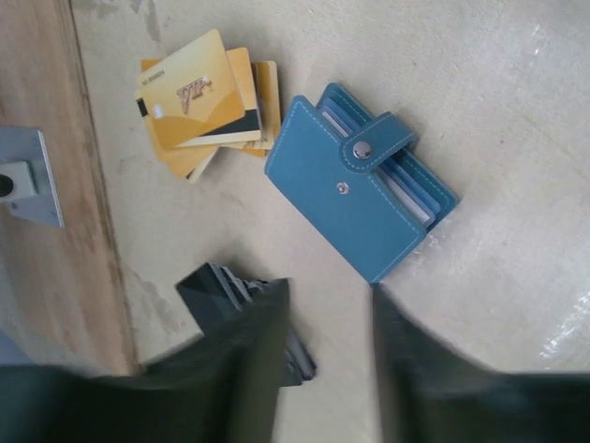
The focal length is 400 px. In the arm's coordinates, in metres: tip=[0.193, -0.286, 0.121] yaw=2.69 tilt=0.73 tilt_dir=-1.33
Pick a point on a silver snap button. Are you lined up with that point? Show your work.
Silver snap button: pixel (362, 150)
Spot straight below the gripper: (408, 228)
Gap right in the picture ≈ -0.022 m
Gap up in the picture ≈ 0.041 m
Picture right, in the arm's axes = (cos(yaw), sin(yaw)) = (cos(2.69), sin(2.69)) = (-0.900, 0.436)
Picture up, in the arm's axes = (-sin(yaw), cos(yaw)) = (-0.436, -0.900)
Move = gap right × picture right + gap up × picture up = -0.022 × (-0.900, 0.436) + 0.041 × (-0.436, -0.900) = (0.002, -0.046) m
Goal = tip + move = (0.193, -0.286) + (0.002, -0.046) = (0.195, -0.332) m
Length of the move = √(0.002² + (-0.046)²) = 0.046 m
Lined up (within 0.02 m)? 0.046 ≥ 0.02, so no
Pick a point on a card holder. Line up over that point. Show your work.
Card holder: pixel (320, 166)
Spot straight below the gripper: (408, 228)
Gap right in the picture ≈ -0.053 m
Gap up in the picture ≈ 0.029 m
Picture right, in the arm's axes = (cos(yaw), sin(yaw)) = (cos(2.69), sin(2.69)) = (-0.900, 0.436)
Picture up, in the arm's axes = (-sin(yaw), cos(yaw)) = (-0.436, -0.900)
Move = gap right × picture right + gap up × picture up = -0.053 × (-0.900, 0.436) + 0.029 × (-0.436, -0.900) = (0.035, -0.049) m
Goal = tip + move = (0.193, -0.286) + (0.035, -0.049) = (0.228, -0.335) m
Length of the move = √(0.035² + (-0.049)²) = 0.060 m
Already lined up (within 0.02 m)? 0.060 ≥ 0.02, so no
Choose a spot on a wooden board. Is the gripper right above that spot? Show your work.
Wooden board: pixel (18, 80)
Spot straight below the gripper: (408, 228)
Gap right in the picture ≈ -0.393 m
Gap up in the picture ≈ 0.079 m
Picture right, in the arm's axes = (cos(yaw), sin(yaw)) = (cos(2.69), sin(2.69)) = (-0.900, 0.436)
Picture up, in the arm's axes = (-sin(yaw), cos(yaw)) = (-0.436, -0.900)
Move = gap right × picture right + gap up × picture up = -0.393 × (-0.900, 0.436) + 0.079 × (-0.436, -0.900) = (0.319, -0.242) m
Goal = tip + move = (0.193, -0.286) + (0.319, -0.242) = (0.512, -0.528) m
Length of the move = √(0.319² + (-0.242)²) = 0.400 m
Lined up (within 0.02 m)? 0.400 ≥ 0.02, so no
